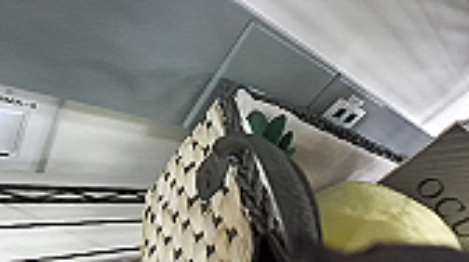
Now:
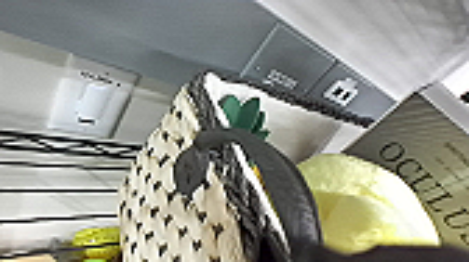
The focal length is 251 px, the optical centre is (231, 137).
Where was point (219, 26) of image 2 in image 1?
[161, 24]
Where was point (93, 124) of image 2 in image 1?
[8, 157]
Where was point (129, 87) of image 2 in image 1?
[54, 110]
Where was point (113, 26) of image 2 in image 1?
out of view
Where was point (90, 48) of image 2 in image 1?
out of view
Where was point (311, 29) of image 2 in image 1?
[305, 32]
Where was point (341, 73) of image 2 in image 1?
[344, 90]
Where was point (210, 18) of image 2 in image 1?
[145, 11]
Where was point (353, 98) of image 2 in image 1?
[358, 121]
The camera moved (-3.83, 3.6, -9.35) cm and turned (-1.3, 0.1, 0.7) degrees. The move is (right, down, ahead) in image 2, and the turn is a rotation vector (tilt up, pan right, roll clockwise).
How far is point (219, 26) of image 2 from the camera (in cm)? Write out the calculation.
Match in image 1: (161, 24)
Lens distortion: small
Without the rotation = (161, 24) rotated by (1.3, -0.1, -0.7) degrees = (158, 18)
Disparity in x = 158 - 219 = -61 px
Pixels from centre = 158 - 231 = -73 px
Depth = (focal length * move right - pixels from centre * move ahead) / disparity = (251 * (-3.83) - (-73) * (-9.35)) / (-61) = (-961.33 - 682.55) / (-61) = -1643.88 / (-61) = 26.9 cm
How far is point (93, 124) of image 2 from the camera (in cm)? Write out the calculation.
Match in image 1: (8, 157)
Lens distortion: small
Without the rotation = (8, 157) rotated by (1.3, -0.1, -0.7) degrees = (8, 154)
Disparity in x = 8 - 93 = -85 px
Pixels from centre = 8 - 231 = -223 px
Depth = (focal length * move right - pixels from centre * move ahead) / disparity = (251 * (-3.83) - (-223) * (-9.35)) / (-85) = (-961.33 - 2085.05) / (-85) = -3046.38 / (-85) = 35.8 cm
